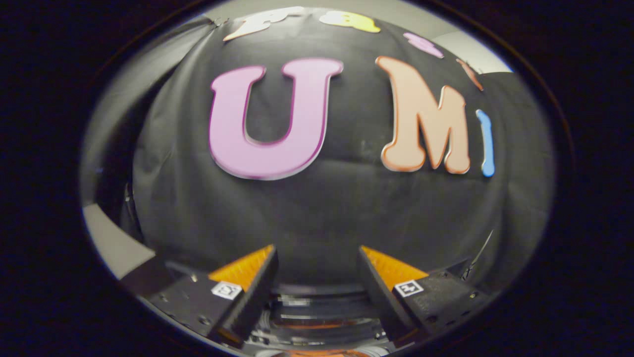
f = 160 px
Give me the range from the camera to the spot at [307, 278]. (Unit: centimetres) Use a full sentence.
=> The depth of the spot at [307, 278] is 32.1 cm.
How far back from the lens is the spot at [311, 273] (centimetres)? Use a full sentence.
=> From the viewpoint of this photo, the spot at [311, 273] is 31.9 cm away.
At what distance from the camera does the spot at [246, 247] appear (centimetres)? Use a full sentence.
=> Measured from the camera, the spot at [246, 247] is 30.5 cm away.
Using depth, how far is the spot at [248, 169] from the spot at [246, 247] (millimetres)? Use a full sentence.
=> The distance of the spot at [248, 169] from the spot at [246, 247] is about 194 mm.
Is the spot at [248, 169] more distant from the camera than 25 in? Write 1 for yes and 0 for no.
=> 0
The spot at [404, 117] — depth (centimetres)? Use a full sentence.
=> The distance between the lens and the spot at [404, 117] is 27.3 cm.
